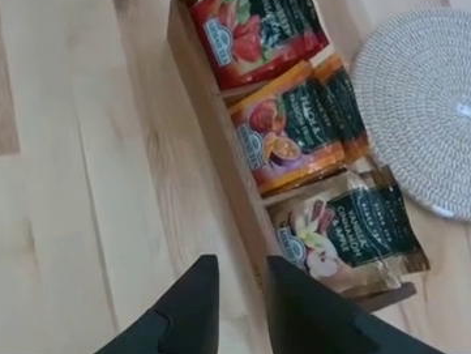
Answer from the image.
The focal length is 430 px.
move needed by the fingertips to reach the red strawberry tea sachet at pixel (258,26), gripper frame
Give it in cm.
Right by 2.7 centimetres, up by 6.3 centimetres and forward by 20.9 centimetres.
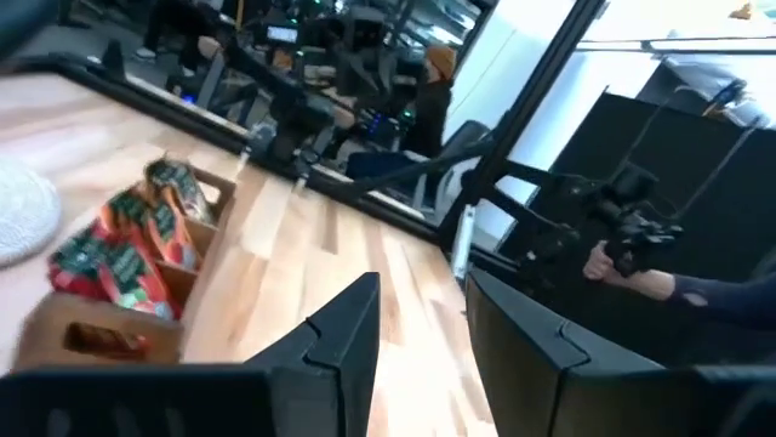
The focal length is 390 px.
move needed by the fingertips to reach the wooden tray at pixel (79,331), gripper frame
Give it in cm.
Left by 18.3 centimetres, down by 7.5 centimetres and forward by 8.4 centimetres.
